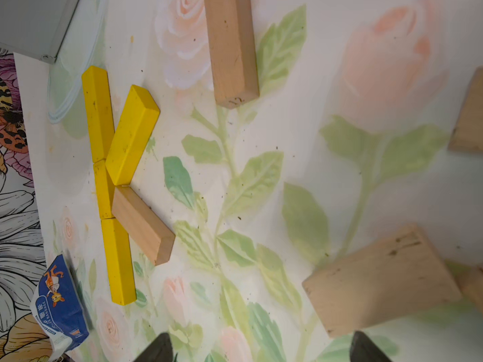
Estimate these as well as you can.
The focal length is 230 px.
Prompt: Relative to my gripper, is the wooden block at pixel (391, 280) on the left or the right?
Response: right

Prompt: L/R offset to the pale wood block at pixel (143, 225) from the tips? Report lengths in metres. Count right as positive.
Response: -0.110

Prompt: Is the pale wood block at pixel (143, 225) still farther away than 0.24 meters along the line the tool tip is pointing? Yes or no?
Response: no

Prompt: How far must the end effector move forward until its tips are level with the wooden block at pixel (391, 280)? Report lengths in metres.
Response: 0.015

